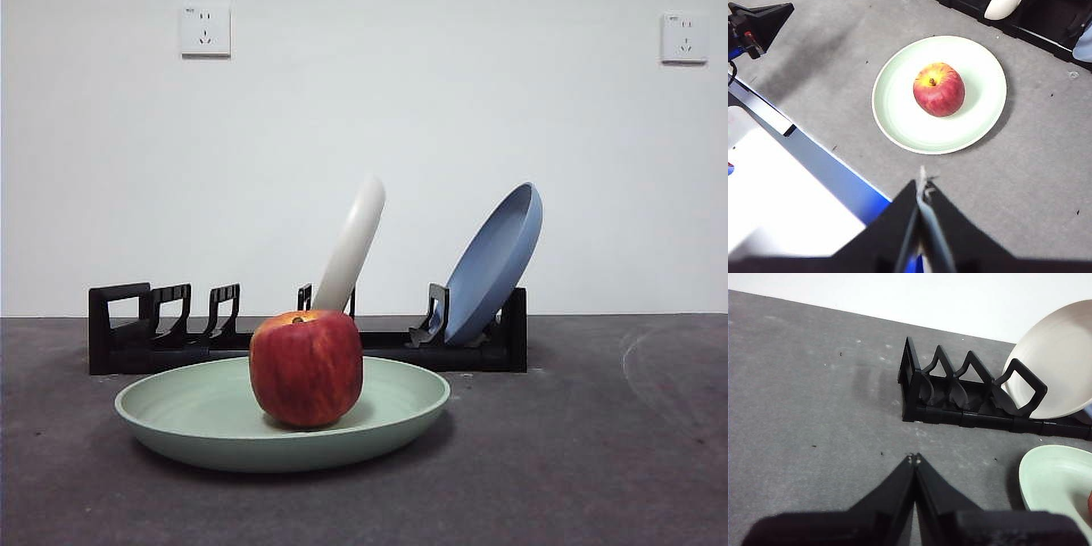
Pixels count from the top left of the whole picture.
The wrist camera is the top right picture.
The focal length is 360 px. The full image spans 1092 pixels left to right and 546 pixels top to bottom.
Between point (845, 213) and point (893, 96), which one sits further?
point (893, 96)

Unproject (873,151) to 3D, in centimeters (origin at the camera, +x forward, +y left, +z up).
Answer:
(53.3, 5.3, -2.2)

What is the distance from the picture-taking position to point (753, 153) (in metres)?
0.588

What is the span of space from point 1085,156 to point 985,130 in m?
0.131

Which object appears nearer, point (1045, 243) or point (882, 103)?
point (1045, 243)

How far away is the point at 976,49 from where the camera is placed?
538 millimetres

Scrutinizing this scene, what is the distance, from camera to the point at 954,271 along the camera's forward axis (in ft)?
0.249

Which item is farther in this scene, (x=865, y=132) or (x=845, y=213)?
(x=865, y=132)

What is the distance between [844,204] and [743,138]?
22.2 cm

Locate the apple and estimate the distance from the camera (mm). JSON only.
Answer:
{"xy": [939, 89], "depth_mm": 469}

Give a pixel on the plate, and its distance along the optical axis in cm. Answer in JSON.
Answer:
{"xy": [900, 97], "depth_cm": 55.1}

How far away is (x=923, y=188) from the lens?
4.73 inches

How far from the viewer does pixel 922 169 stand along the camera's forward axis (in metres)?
0.454

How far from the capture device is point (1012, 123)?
0.500 m

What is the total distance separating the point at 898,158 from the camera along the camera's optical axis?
520mm

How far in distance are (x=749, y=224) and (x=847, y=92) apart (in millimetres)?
245

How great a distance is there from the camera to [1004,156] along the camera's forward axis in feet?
1.588

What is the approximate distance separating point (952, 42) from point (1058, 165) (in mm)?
244

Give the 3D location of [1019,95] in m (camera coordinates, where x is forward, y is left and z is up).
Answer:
(0.515, -0.160, 0.060)
